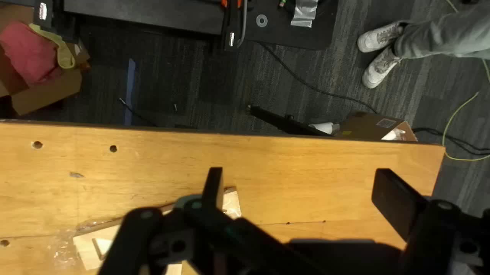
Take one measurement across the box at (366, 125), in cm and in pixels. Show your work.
True size ≈ 35.0 cm
Edges: (340, 124), (411, 128)
Apparent size = √((411 - 340)² + (128 - 124)²) = 71 px
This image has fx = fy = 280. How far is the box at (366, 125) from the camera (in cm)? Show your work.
Depth = focal length · true size / apparent size = 280 · 35.0 / 71 = 138.0 cm
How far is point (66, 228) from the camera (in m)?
0.36
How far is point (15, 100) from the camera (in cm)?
90.7
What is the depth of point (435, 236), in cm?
8.9
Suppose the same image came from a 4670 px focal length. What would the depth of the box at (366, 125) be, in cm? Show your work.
Depth = focal length · true size / apparent size = 4670 · 35.0 / 71 = 2302.1 cm
